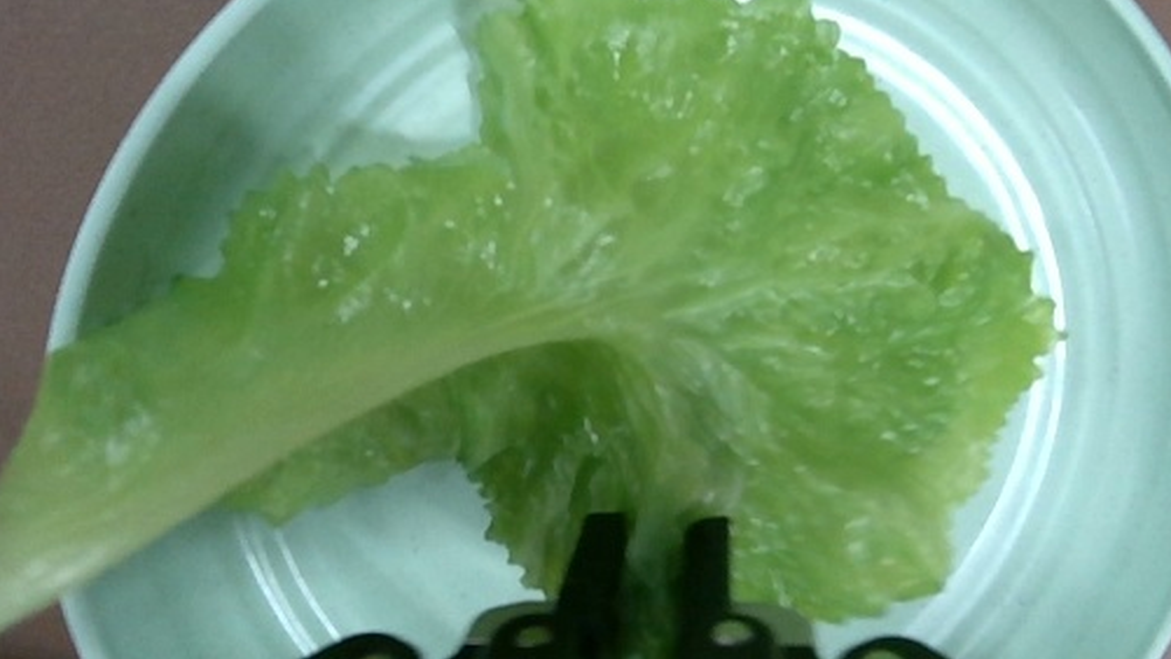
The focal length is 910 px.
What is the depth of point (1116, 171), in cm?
16.3
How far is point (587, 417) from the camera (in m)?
0.139
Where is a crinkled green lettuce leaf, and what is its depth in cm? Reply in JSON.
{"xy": [695, 290], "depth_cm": 13.5}
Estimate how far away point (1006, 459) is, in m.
0.178
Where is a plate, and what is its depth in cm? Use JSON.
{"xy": [1027, 73], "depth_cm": 15.7}
